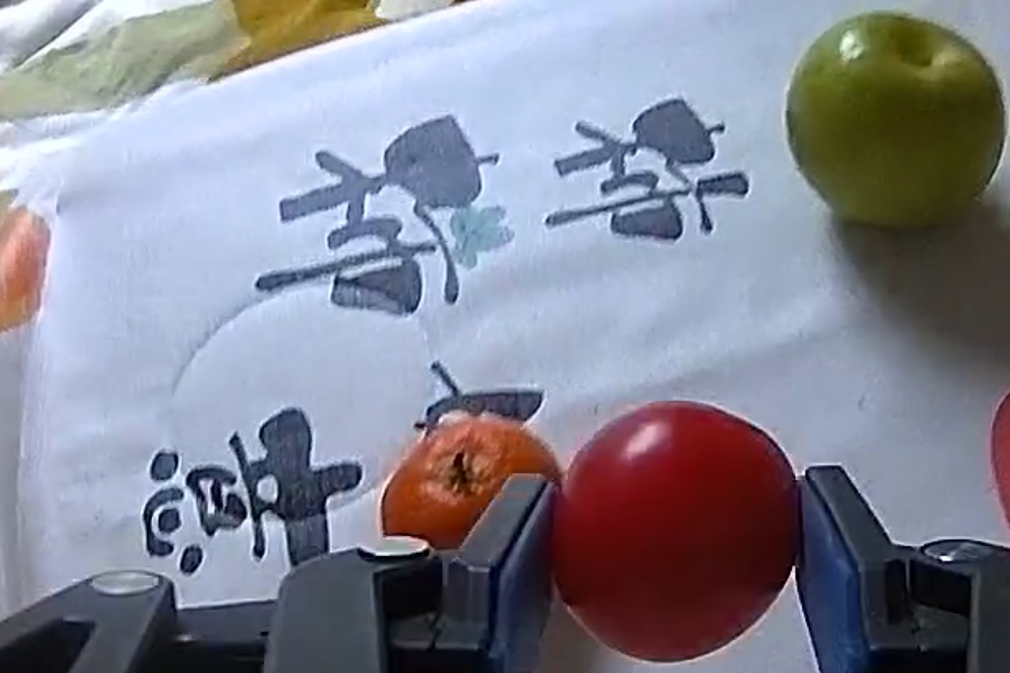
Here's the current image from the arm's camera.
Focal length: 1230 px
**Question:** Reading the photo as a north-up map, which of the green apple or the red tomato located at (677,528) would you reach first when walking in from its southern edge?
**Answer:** the red tomato

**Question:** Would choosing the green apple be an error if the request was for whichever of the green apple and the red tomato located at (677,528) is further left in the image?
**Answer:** yes

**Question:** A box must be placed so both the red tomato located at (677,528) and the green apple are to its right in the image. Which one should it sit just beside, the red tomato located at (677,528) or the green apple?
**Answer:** the red tomato

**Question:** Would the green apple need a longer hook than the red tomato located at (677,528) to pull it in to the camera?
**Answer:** yes

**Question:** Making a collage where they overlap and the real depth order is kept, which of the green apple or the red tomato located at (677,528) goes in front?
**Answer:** the red tomato

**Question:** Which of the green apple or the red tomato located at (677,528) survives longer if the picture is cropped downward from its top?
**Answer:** the red tomato

